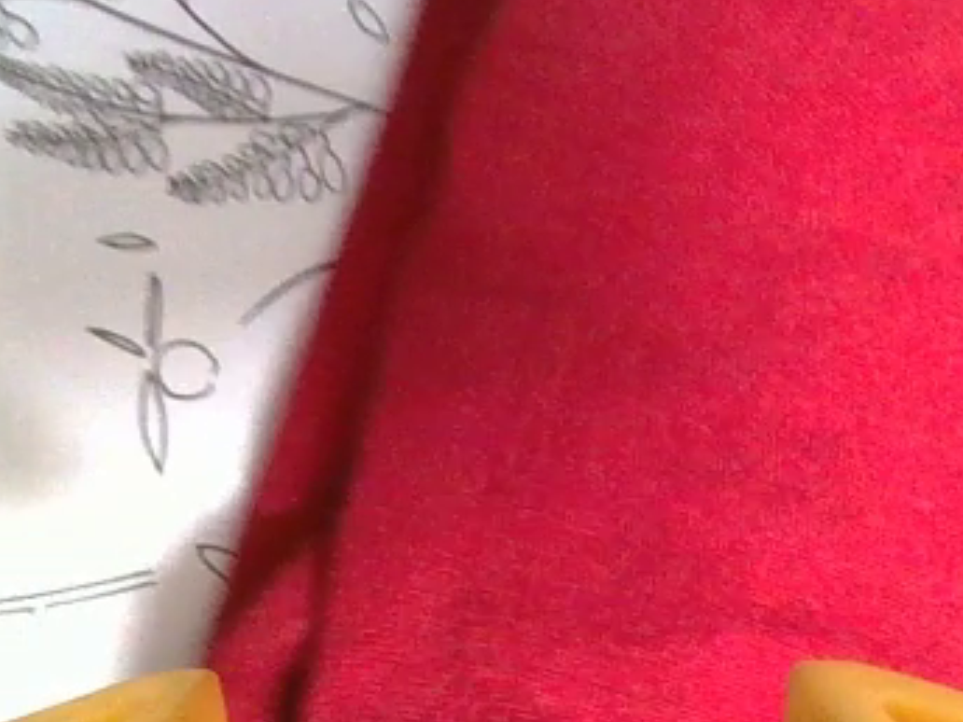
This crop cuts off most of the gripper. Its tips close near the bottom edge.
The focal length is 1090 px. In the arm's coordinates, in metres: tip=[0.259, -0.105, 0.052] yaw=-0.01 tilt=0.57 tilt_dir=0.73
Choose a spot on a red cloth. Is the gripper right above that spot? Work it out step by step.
Red cloth: pixel (816, 292)
Going straight down, the gripper lands at: (366, 585)
Offset right in the picture ≈ 0.065 m
Offset up in the picture ≈ 0.032 m
Picture right, in the arm's axes = (cos(yaw), sin(yaw)) = (cos(-0.01), sin(-0.01)) = (1.000, -0.010)
Picture up, in the arm's axes = (-sin(yaw), cos(yaw)) = (0.010, 1.000)
Move = offset right * picture right + offset up * picture up = 0.065 * (1.000, -0.010) + 0.032 * (0.010, 1.000) = (0.065, 0.031) m
Goal = tip + move = (0.259, -0.105) + (0.065, 0.031) = (0.324, -0.074) m
Length of the move = sqrt(0.065^2 + 0.031^2) = 0.072 m
Lined up (within 0.02 m)? 0.072 >= 0.02, so no
